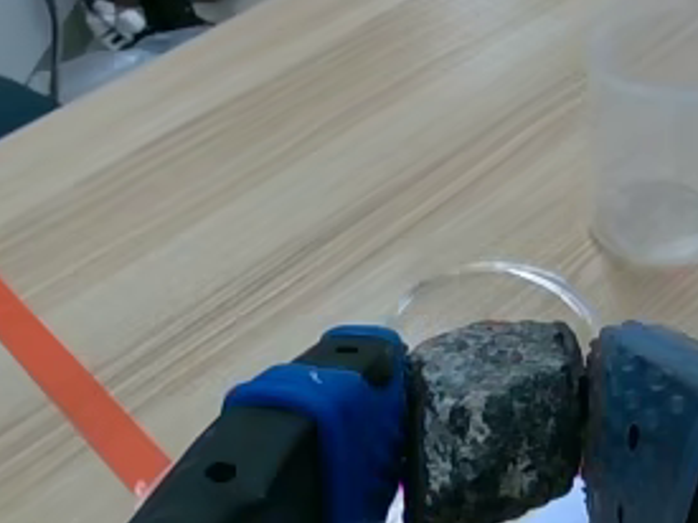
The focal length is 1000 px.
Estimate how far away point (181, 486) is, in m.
0.10
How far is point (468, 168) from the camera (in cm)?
50.7
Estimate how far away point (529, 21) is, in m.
0.59
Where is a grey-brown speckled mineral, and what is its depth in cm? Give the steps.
Pixel: (496, 387)
Edge pixels: (409, 435), (579, 435)
Span in the image = 579 − 409 = 170 px
Actual span ≈ 2.5 cm
Distance = focal length × actual span ÷ span in the image = 1000 × 2.5 ÷ 170 = 14.7 cm
